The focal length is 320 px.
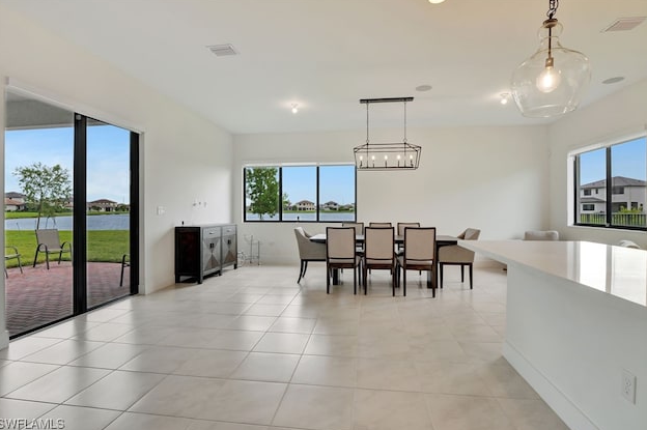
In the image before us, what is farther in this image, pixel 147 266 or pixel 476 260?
pixel 476 260

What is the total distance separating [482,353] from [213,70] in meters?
4.16

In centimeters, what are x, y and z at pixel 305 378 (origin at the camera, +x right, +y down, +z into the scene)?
(-13, 114, 220)

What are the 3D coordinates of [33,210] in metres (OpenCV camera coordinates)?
(-2.82, -0.04, 3.08)

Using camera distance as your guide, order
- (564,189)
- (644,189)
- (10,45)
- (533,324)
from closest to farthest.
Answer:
(533,324) → (10,45) → (644,189) → (564,189)

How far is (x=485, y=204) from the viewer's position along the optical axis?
6.59 metres

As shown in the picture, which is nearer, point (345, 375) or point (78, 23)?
point (345, 375)

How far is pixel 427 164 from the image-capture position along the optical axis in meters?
6.71

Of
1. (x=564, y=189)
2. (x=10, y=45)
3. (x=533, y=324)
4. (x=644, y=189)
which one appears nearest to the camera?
(x=533, y=324)

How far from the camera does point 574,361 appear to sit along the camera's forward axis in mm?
1701

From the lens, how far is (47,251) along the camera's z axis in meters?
3.22

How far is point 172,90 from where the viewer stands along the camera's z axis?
4592 mm

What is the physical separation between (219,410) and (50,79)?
136 inches

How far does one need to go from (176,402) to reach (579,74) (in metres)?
3.24

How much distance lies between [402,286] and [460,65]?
10.2 ft

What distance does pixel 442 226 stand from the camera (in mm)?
6710

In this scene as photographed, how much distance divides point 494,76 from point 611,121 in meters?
2.27

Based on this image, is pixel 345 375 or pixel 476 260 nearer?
pixel 345 375

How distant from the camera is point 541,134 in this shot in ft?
21.1

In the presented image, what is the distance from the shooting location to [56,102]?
3.14 meters

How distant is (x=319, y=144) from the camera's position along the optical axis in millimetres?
7046

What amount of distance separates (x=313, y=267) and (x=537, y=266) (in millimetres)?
5321

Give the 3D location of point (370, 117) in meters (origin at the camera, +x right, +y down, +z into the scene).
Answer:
(0.88, -1.82, 5.91)
